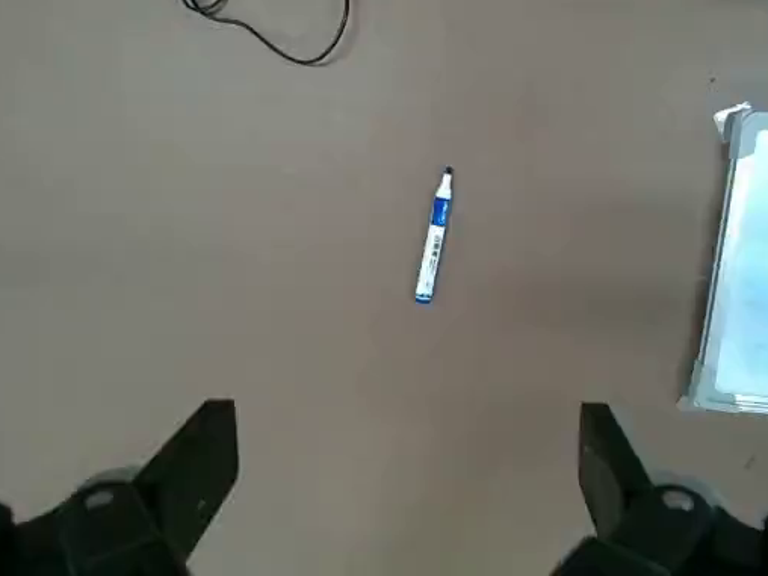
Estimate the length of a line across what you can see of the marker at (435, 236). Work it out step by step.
Actual size ≈ 13.4 cm
Edge pixels: (422, 302), (449, 169)
Size in the image = √((449 − 422)² + (302 − 169)²) = 136 px
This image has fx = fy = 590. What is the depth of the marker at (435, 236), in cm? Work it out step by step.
Distance = focal length × actual size / size in the image = 590 × 13.4 / 136 = 58.1 cm
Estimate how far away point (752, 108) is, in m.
0.558
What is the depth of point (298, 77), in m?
0.571
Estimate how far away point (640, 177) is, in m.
0.571
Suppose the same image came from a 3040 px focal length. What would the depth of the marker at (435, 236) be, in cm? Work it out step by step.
Distance = focal length × actual size / size in the image = 3040 × 13.4 / 136 = 299.5 cm
